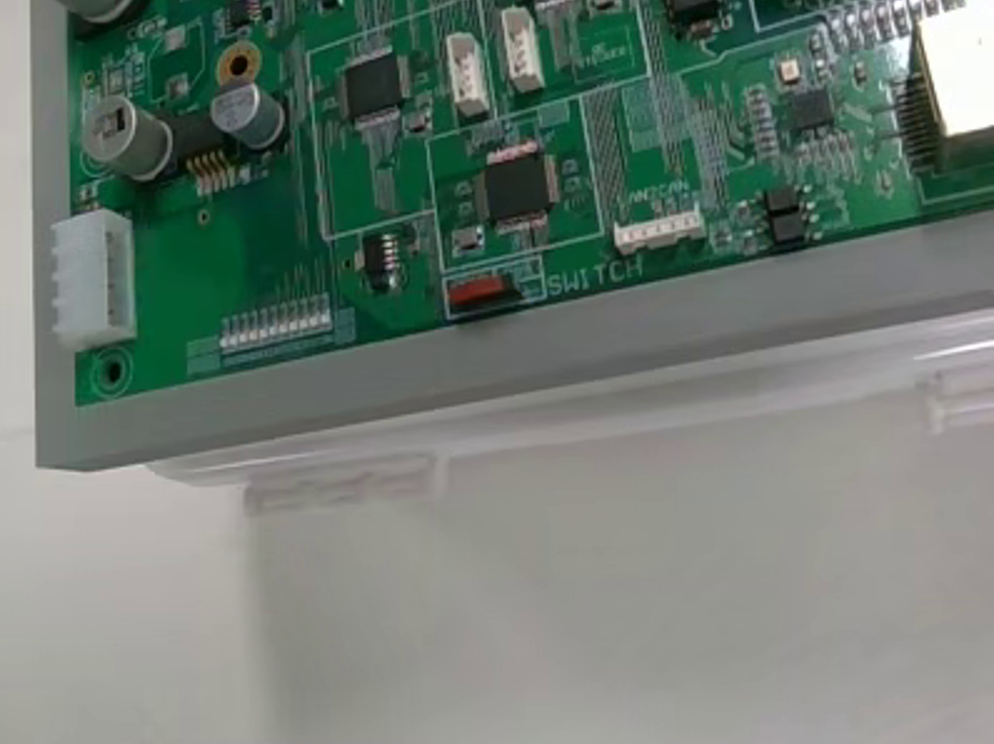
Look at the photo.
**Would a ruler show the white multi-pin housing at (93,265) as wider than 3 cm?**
no

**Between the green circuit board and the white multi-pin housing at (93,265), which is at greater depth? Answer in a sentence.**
Of the green circuit board and the white multi-pin housing at (93,265), the camera is farther from the white multi-pin housing.

